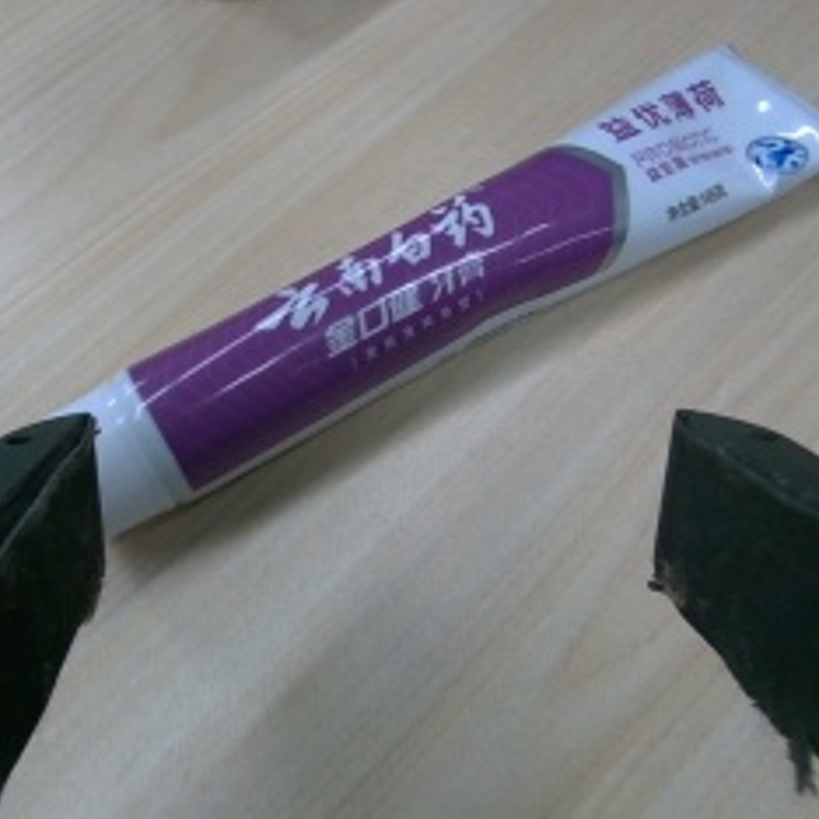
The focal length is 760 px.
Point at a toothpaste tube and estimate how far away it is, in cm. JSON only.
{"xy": [712, 141], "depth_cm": 17.7}
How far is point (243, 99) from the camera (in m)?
0.228
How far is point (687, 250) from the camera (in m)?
0.180
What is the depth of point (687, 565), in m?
0.088
